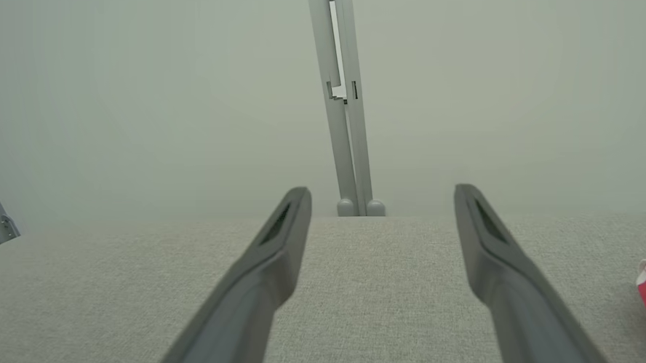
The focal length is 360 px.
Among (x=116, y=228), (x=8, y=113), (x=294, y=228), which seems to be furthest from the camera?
(x=8, y=113)

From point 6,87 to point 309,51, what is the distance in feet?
2.617

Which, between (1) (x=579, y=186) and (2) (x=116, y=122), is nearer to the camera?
(1) (x=579, y=186)

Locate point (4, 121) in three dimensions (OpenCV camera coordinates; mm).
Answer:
(-829, -158, 1005)

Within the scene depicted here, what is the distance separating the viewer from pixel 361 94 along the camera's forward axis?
712mm

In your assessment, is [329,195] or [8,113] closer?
[329,195]

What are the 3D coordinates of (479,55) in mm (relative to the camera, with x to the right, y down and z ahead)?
(287, -232, 620)

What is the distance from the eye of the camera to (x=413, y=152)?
731 mm

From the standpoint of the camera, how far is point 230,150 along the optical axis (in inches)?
33.85

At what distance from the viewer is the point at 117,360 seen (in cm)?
31.4

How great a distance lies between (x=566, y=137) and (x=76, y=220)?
125.6cm

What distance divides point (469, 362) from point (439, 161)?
524 mm

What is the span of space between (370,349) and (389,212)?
53.6 centimetres

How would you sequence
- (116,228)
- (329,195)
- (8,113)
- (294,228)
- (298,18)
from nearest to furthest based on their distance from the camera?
1. (294,228)
2. (116,228)
3. (298,18)
4. (329,195)
5. (8,113)

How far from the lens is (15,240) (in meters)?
0.611

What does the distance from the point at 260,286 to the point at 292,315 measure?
26.0 cm

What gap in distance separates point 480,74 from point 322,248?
458mm

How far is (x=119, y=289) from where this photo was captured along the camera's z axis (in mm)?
407

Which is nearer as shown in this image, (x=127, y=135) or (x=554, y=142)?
(x=554, y=142)

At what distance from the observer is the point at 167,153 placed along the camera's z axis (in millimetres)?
908

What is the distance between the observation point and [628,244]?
1.091 ft

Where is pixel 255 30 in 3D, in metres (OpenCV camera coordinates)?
(-0.134, -0.303, 0.730)

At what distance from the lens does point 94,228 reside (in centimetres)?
60.3
